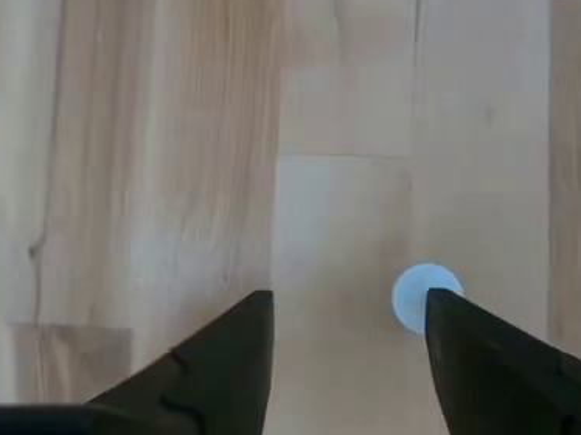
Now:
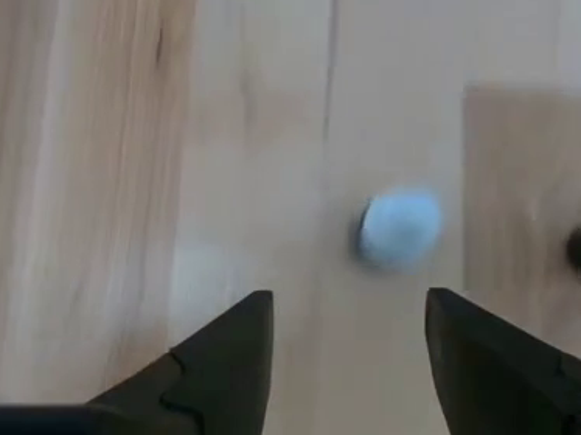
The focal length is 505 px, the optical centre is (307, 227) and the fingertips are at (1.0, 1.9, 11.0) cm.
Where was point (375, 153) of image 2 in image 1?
[464, 72]
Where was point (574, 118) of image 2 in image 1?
out of view
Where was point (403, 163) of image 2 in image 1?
[492, 80]
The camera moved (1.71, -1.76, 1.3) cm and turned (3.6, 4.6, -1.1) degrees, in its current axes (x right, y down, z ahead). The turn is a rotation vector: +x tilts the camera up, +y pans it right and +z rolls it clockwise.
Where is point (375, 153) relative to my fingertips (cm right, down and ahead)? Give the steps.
Match in image 1: (464, 72)
Lens distortion: small
Without the rotation = (464, 72) rotated by (-3.6, -4.6, 1.1) degrees = (421, 112)
Shift in x = 421 − 375 = 46 px
Pixels from centre = 421 − 307 = 114 px
Depth = (focal length × move right − pixels from centre × move ahead) ÷ shift = (505 × 1.71 − 114 × 1.3) ÷ 46 = (863.55 − 148.2) ÷ 46 = 715.35 ÷ 46 = 15.6 cm
Right of the camera = (x − centre x) × depth ÷ focal length = (375 − 307) × 15.6 ÷ 505 = 2.1 cm
Down from the camera = (y − centre y) × depth ÷ focal length = (153 − 227) × 15.6 ÷ 505 = -2.3 cm
Offset = (right, down, depth) − fingertips = (2.1, -2.3, 15.6) − (1.0, 1.9, 11.0) = (1.1, -4.2, 4.6) cm
Would closing now pinch that exact spot? no
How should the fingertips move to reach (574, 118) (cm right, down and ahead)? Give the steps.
Match in image 1: out of view, so can't triangulate
Depth by eye ≈ 16.2 cm
Right of the camera = (x − centre x) × depth ÷ focal length = (574 − 307) × 16.2 ÷ 505 = 8.6 cm
Down from the camera = (y − centre y) × depth ÷ focal length = (118 − 227) × 16.2 ÷ 505 = -3.5 cm
Offset = (right, down, depth) − fingertips = (8.6, -3.5, 16.2) − (1.0, 1.9, 11.0) = (7.6, -5.4, 5.2) cm
Would closing now pinch that exact spot? no
